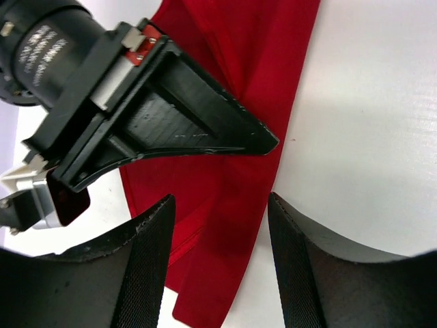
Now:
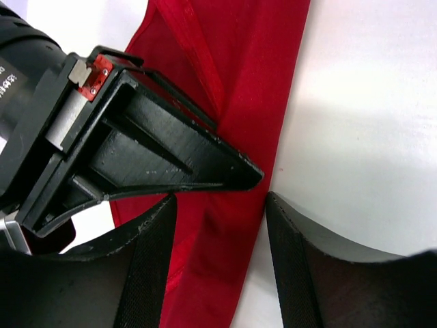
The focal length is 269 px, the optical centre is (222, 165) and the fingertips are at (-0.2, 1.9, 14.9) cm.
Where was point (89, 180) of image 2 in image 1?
[124, 140]
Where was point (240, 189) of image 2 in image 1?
[259, 154]
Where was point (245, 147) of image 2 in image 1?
[263, 118]
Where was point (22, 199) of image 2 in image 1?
[63, 154]
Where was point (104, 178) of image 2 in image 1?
[135, 140]
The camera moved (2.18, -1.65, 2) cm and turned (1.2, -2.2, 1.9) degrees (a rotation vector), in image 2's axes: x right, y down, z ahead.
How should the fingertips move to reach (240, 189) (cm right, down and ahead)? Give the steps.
Same point in image 1: (259, 154)
Lens distortion: small
Corrected for the turn = (259, 154) rotated by (-1.2, 2.2, -1.9) degrees = (269, 158)
Shift in y = 158 - 189 = -31 px
Pixels from centre = 158 - 165 = -7 px
Depth = (focal length * move down - pixels from centre * move ahead) / shift = (269 * (-1.65) - (-7) * 2) / (-31) = (-443.85 - (-14)) / (-31) = -429.85 / (-31) = 13.9 cm
Right of the camera = (x - centre x) * depth / focal length = (240 - 222) * 13.9 / 269 = 0.9 cm
Down from the camera = (y - centre y) * depth / focal length = (189 - 165) * 13.9 / 269 = 1.2 cm
From the fingertips = (right, down, depth) - fingertips = (0.9, 1.2, 13.9) - (-0.2, 1.9, 14.9) = (1.1, -0.7, -1.0) cm
If I closed now, would that point be between the fingertips? maybe
